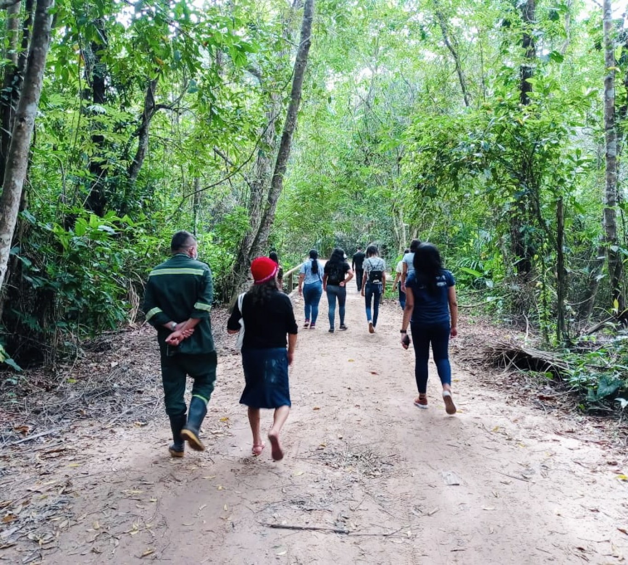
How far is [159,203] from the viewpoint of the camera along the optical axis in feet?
36.6

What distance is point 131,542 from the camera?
9.39 feet

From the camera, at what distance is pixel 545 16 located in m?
11.6

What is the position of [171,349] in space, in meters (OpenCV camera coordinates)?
(-1.19, 0.55, 3.80)

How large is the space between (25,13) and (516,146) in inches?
259

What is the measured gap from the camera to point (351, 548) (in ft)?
9.33

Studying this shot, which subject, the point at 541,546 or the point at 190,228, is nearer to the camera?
the point at 541,546

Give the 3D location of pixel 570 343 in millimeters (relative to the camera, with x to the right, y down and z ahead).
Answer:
(3925, 929, 6992)

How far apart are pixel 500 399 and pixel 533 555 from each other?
326 cm

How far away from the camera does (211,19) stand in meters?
4.86

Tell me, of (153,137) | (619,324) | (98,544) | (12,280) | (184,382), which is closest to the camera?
(98,544)

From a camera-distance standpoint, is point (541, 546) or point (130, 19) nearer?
point (541, 546)

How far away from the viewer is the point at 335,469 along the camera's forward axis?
12.7ft

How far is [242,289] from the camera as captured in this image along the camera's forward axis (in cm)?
1188

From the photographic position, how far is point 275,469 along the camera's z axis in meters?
3.83

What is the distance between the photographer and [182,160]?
900cm

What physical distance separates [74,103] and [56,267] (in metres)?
3.09

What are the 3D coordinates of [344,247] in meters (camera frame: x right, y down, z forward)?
(2.27, -2.63, 33.94)

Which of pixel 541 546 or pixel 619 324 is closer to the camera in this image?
pixel 541 546

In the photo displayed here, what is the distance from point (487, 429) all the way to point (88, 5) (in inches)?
242

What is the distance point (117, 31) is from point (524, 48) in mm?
9070

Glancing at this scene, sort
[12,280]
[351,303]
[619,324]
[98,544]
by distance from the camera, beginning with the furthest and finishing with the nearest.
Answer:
[351,303] → [619,324] → [12,280] → [98,544]

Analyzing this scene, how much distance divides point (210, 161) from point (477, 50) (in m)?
9.11
